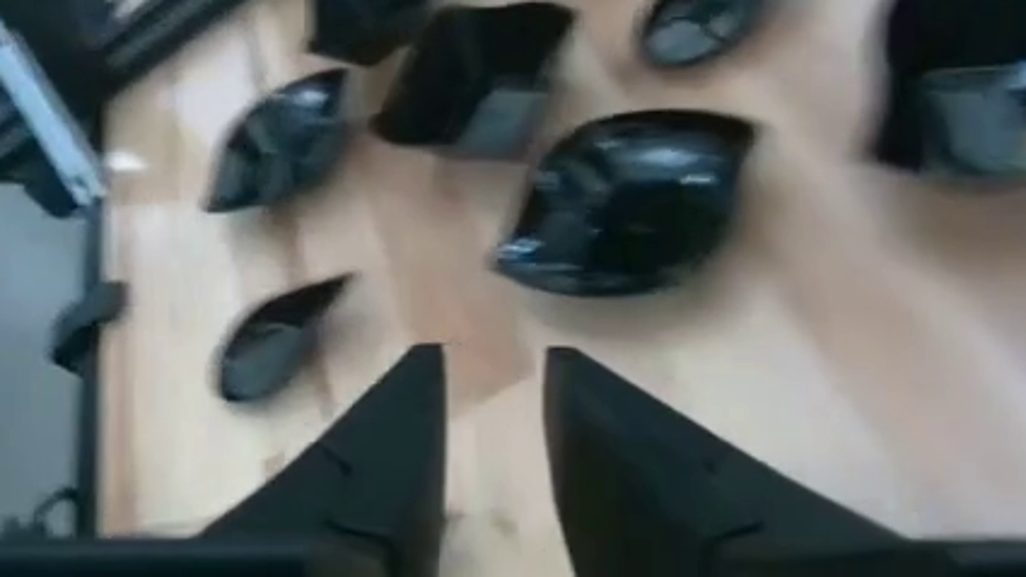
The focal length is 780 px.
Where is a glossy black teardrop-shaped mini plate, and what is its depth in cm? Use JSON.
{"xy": [626, 216], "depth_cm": 29.0}
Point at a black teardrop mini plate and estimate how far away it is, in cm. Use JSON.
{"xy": [288, 138], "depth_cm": 43.6}
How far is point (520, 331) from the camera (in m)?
0.324
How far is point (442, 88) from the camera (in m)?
0.390
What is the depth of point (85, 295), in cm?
47.9
